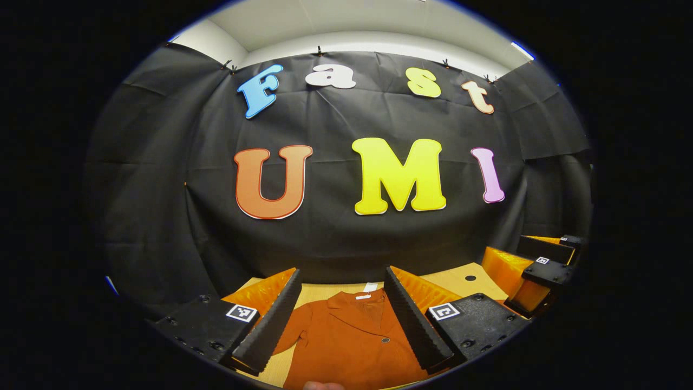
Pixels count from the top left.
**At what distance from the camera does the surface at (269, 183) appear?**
569 mm

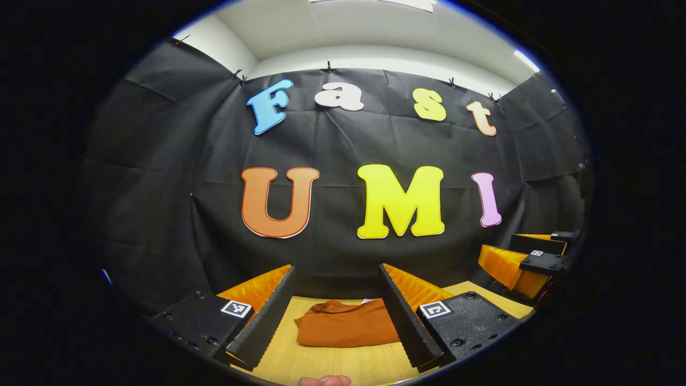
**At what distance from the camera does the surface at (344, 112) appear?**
573 mm

